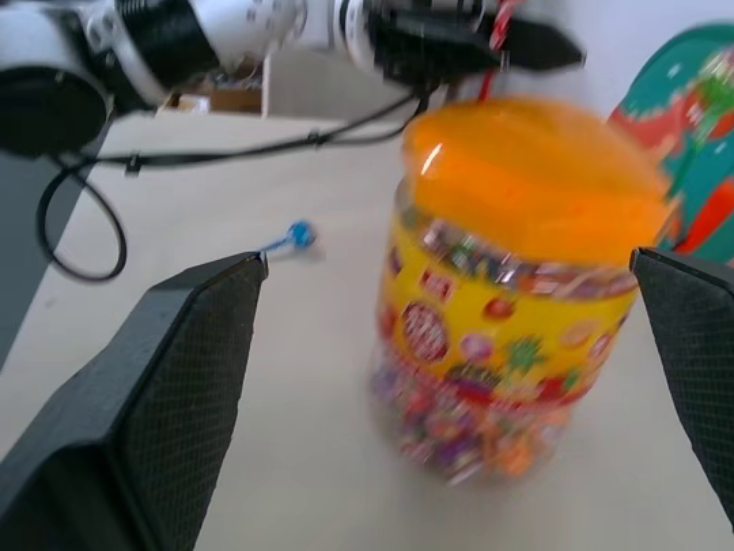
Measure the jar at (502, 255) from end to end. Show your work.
Real size ≈ 22.5 cm
Edges: (412, 458), (569, 106)
Size in the image = √((569 - 412)² + (458 - 106)²) = 385 px
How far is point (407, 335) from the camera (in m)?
0.29
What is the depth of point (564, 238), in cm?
23.5
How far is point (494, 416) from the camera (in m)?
0.29
